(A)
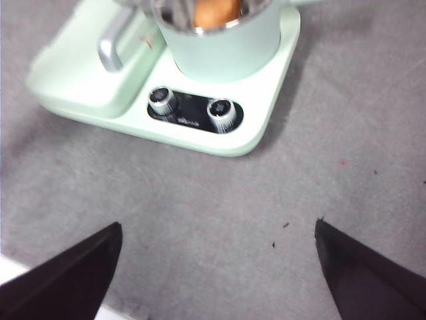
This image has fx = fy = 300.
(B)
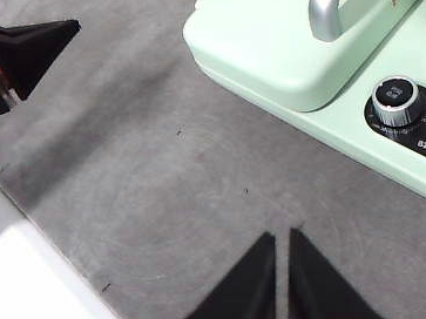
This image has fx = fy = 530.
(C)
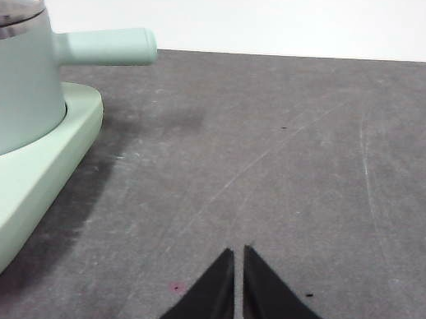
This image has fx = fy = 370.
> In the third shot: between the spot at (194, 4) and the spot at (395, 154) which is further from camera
The spot at (194, 4) is the farther one.
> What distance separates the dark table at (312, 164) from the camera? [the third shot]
383 millimeters.
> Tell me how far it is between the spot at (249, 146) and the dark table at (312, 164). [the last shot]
Roughly 73 millimeters.
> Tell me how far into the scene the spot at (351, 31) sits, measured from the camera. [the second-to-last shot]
The camera is 395 millimeters from the spot at (351, 31).
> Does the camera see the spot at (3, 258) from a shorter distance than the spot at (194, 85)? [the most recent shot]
yes
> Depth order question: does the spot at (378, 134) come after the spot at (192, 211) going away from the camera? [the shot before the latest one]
no
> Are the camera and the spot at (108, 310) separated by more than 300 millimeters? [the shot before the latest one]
yes
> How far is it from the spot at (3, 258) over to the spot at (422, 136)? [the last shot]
Best guess: 447 millimeters.
